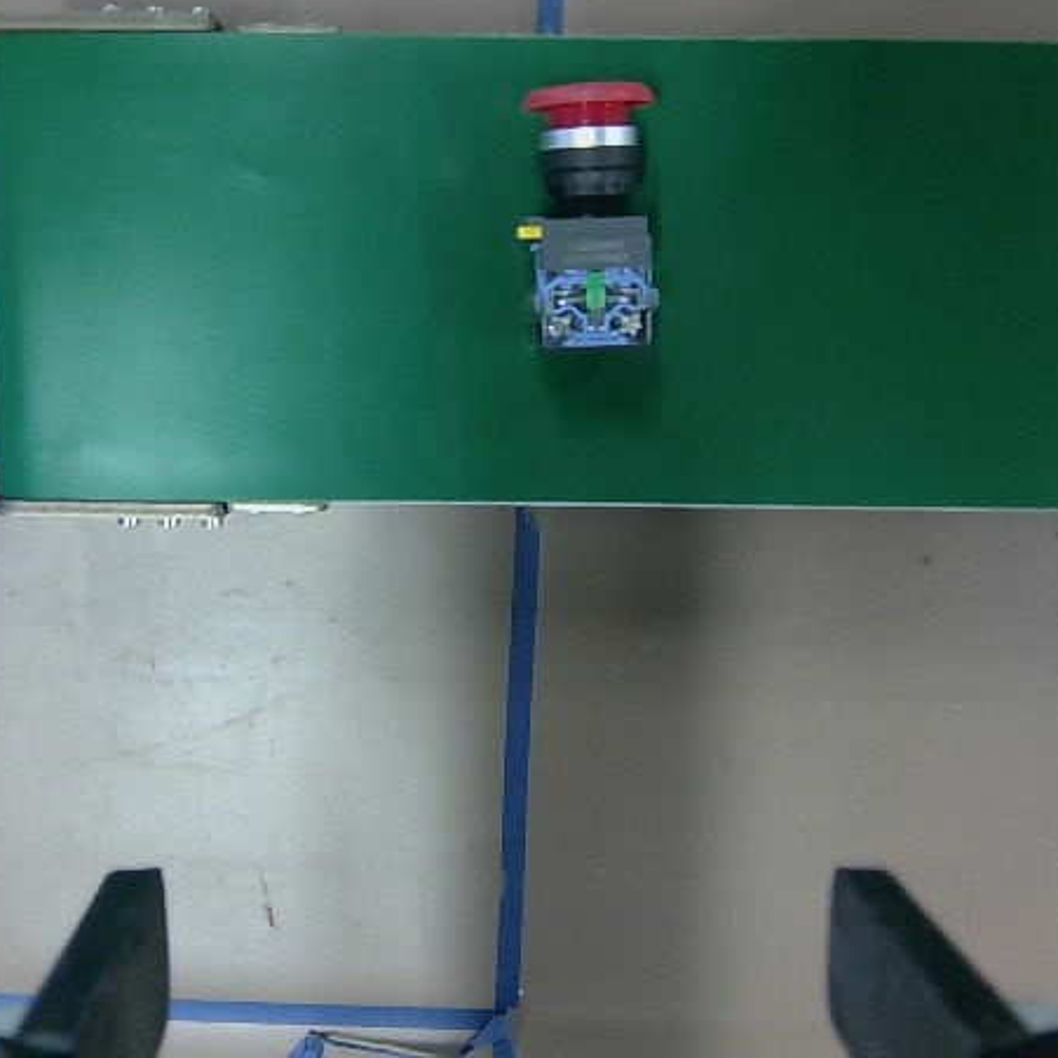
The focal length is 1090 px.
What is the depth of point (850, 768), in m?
0.452
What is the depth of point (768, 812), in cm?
45.4
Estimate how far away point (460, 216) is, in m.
0.355
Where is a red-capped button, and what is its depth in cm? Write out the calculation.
Pixel: (587, 102)
Edge pixels: (524, 107), (653, 102)
Apparent size = √((653 − 524)² + (107 − 102)²) = 129 px
Real size ≈ 4.1 cm
Distance = focal length × real size ÷ apparent size = 1090 × 4.1 ÷ 129 = 34.6 cm
